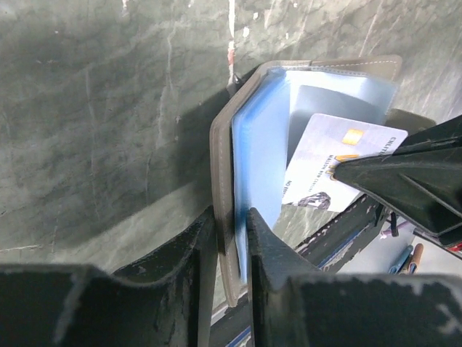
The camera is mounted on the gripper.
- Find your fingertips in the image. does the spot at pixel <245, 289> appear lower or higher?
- lower
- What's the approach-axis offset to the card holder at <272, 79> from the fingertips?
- 50 mm
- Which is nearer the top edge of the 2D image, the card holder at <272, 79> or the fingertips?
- the card holder at <272, 79>
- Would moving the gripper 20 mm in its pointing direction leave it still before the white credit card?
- yep
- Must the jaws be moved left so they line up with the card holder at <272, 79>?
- nope
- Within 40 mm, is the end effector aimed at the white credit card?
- nope
